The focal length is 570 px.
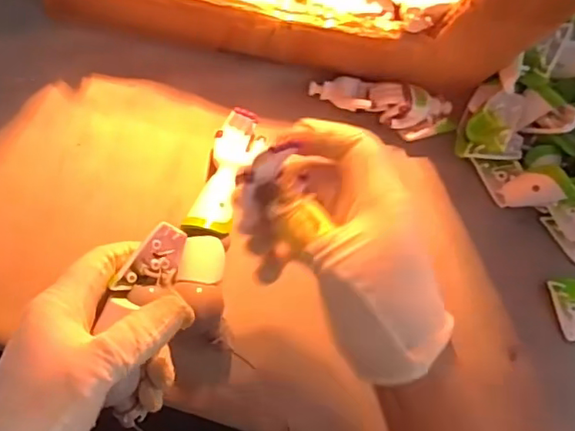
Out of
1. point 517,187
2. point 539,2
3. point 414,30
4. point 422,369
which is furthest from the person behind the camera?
point 517,187

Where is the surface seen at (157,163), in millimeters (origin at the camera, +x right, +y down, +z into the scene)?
(-93, -37, 395)

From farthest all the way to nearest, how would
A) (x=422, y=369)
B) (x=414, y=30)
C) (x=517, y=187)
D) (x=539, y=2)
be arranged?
(x=517, y=187)
(x=414, y=30)
(x=539, y=2)
(x=422, y=369)

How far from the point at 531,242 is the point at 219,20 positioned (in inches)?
10.83

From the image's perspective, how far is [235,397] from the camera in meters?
0.374

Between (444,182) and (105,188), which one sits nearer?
(105,188)

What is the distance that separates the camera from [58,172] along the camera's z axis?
377mm

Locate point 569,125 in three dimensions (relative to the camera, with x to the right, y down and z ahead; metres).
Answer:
(0.182, -0.059, 0.412)

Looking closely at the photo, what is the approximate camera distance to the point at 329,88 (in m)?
0.424

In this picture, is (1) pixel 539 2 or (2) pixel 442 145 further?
(2) pixel 442 145

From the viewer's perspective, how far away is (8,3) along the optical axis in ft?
1.276

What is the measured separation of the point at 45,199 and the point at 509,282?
0.334 metres

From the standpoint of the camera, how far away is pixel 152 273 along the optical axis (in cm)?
29.6

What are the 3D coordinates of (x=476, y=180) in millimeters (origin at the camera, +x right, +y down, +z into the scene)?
(134, -25, 443)

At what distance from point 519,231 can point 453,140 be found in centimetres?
8.2

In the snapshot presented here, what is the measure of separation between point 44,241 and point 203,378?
144 millimetres

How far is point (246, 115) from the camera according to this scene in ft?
1.305

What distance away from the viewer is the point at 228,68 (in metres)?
0.428

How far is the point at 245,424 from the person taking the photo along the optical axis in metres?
0.373

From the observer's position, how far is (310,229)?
0.919 ft

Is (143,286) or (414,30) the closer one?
(143,286)

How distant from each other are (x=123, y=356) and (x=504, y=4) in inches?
10.77

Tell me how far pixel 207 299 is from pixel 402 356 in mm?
134
